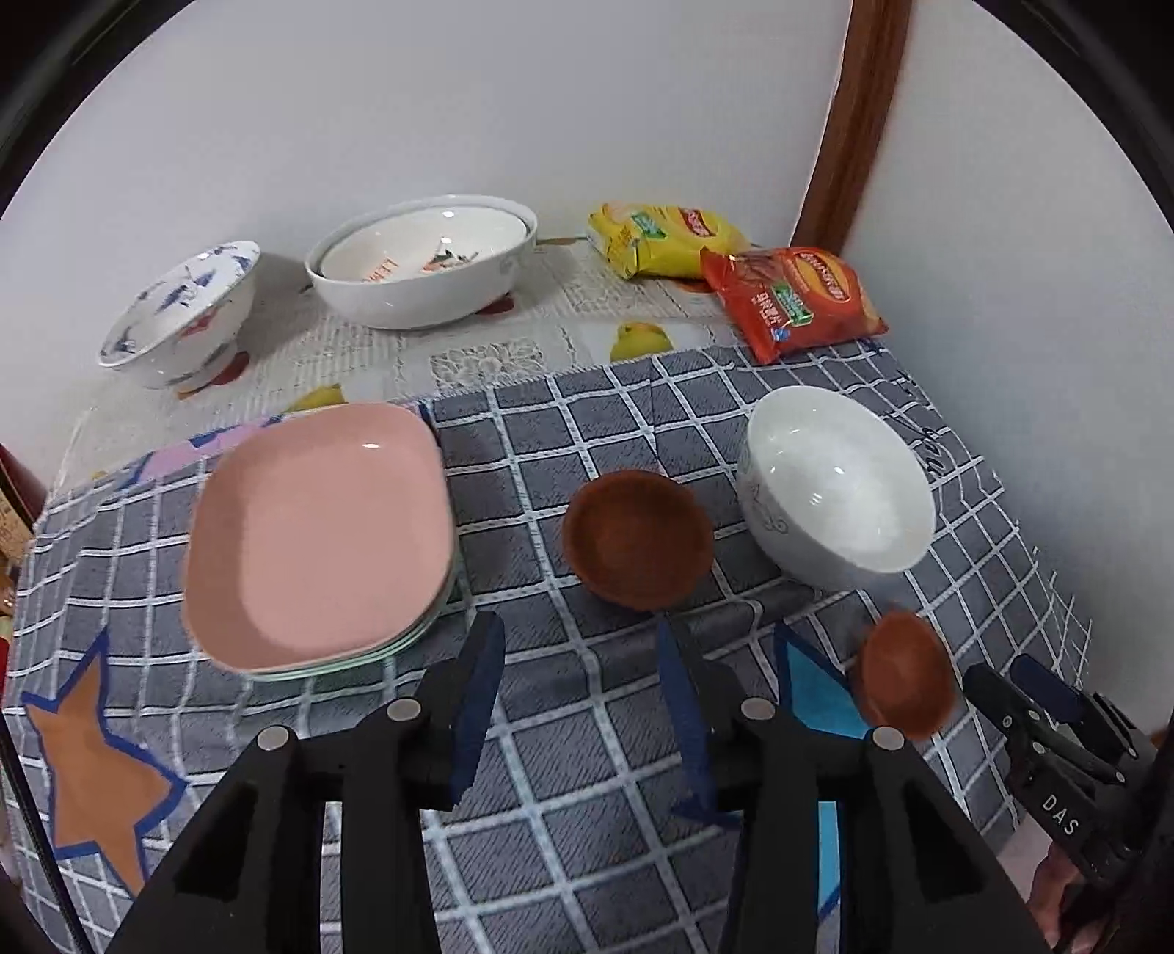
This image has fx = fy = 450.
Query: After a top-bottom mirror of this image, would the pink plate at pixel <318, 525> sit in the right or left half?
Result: left
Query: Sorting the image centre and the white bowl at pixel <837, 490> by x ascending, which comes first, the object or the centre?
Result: the centre
